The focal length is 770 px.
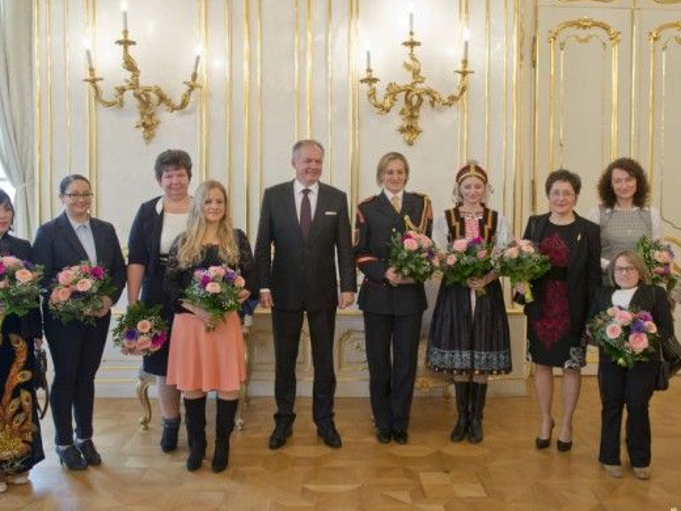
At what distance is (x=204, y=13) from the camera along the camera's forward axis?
17.3ft

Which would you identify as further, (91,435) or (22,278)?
(91,435)

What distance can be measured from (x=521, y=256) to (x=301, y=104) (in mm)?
2124

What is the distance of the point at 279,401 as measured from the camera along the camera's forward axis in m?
4.31

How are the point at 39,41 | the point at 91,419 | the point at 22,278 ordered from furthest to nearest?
1. the point at 39,41
2. the point at 91,419
3. the point at 22,278

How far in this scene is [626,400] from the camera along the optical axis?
3.77 m

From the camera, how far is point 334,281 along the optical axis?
4276 mm

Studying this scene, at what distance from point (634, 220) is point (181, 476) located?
2677mm

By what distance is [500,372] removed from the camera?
4258 mm

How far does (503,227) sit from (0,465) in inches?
111

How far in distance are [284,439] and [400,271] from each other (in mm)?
1149

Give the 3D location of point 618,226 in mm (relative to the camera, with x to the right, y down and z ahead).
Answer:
(1482, -157, 4067)

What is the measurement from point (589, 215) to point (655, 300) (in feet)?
2.33

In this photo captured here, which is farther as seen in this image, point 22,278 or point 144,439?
point 144,439

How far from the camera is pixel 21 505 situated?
3501 millimetres

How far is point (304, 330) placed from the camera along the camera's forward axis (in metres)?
5.43

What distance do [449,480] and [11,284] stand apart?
223 cm

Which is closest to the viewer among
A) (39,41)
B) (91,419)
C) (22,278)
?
(22,278)

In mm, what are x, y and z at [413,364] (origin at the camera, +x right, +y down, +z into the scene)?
(407, 611, 4299)

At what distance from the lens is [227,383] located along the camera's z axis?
380 cm

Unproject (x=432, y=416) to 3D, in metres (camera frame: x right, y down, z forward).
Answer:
(0.59, 1.03, 4.93)

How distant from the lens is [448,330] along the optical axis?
428cm
